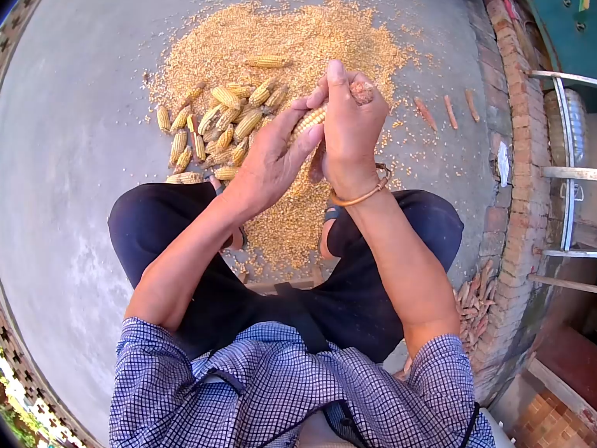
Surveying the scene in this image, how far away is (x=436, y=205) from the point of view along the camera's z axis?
0.29 m

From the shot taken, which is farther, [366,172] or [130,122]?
[130,122]

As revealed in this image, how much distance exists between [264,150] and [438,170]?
29.79 inches

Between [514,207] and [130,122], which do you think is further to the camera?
[514,207]

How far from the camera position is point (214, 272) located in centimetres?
41.2

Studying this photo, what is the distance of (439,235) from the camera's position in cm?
27.5

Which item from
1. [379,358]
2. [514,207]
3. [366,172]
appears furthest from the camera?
[514,207]

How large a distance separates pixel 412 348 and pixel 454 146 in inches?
30.41

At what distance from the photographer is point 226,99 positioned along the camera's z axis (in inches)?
22.78

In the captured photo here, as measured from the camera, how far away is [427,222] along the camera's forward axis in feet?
0.92

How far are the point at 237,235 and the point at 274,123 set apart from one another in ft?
1.81

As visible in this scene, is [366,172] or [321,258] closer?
[366,172]

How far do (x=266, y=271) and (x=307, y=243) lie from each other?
165 millimetres

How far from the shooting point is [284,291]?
0.43 meters

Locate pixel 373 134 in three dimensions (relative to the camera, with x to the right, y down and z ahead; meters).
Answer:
(0.070, -0.085, 0.207)

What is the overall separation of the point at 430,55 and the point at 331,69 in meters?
0.81

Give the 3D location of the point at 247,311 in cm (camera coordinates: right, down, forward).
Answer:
(-8.7, 14.8, 38.2)

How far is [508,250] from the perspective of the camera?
780 mm

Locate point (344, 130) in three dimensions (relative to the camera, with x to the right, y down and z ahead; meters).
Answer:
(0.040, -0.082, 0.196)

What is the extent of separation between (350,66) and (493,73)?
2.456 ft

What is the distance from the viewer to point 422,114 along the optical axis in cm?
69.5

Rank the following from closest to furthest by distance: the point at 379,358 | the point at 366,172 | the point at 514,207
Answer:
the point at 366,172, the point at 379,358, the point at 514,207

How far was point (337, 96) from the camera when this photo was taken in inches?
7.68
